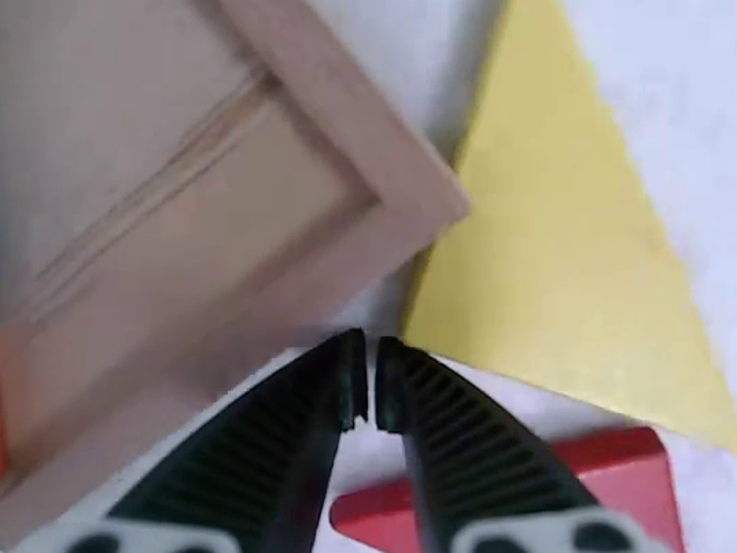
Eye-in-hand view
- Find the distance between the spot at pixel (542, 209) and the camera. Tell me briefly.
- 0.105 m, roughly.
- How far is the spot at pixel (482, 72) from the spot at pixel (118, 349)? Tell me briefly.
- About 0.085 m.
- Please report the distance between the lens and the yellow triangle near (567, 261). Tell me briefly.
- 0.108 m.
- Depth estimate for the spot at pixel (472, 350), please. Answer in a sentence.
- I'd say 0.114 m.
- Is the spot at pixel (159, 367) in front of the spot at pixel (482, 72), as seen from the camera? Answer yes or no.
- No
